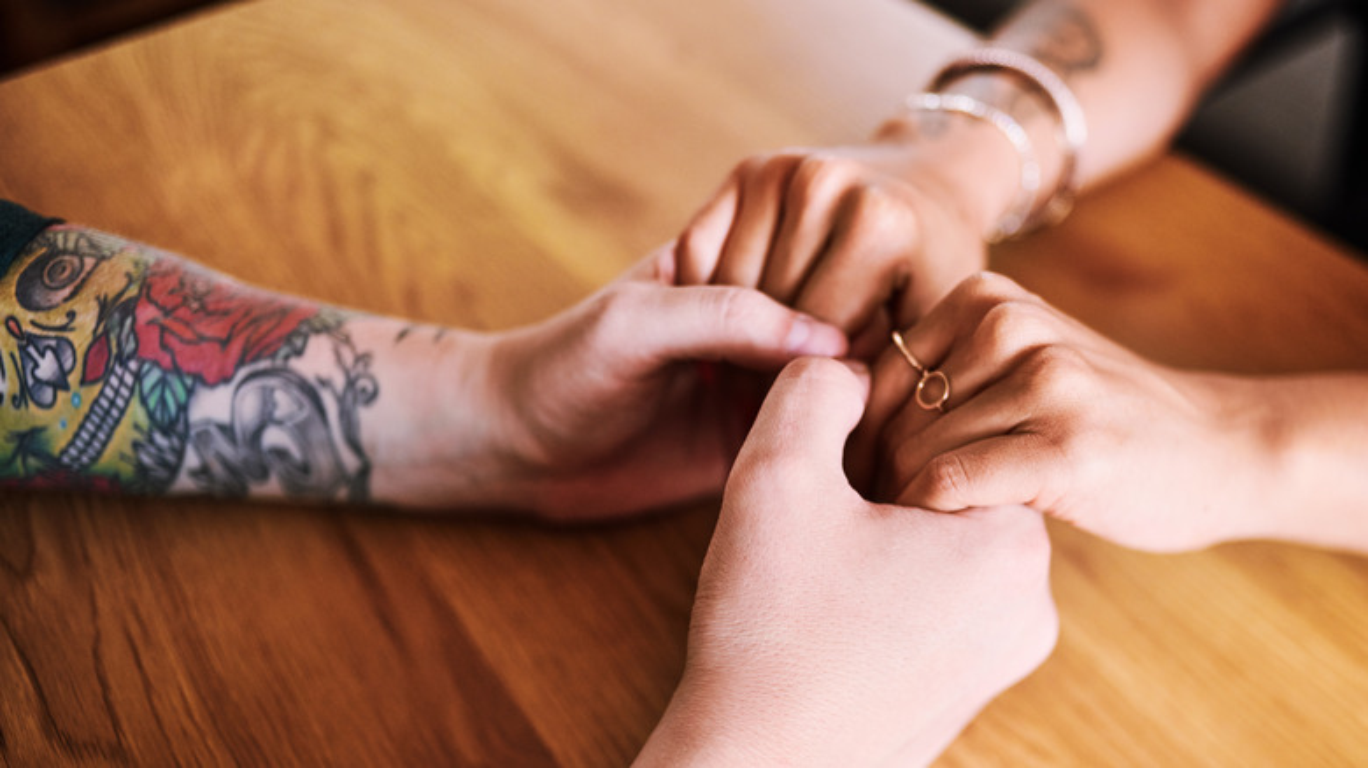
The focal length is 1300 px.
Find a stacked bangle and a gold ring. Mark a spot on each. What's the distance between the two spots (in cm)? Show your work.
Stacked bangle: at (1061, 111), depth ≈ 42.2 cm
Gold ring: at (925, 379), depth ≈ 31.2 cm
Difference in the image plane ≈ 10.9 cm
Depth difference = 42.2 - 31.2 = 11.0 cm
Total distance = sqrt(difference in the image plane^2 + depth difference^2) = sqrt(10.9^2 + 11.0^2) = 15.5 cm
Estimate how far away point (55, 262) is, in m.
0.325
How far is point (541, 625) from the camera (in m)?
0.310
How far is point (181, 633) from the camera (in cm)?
30.3
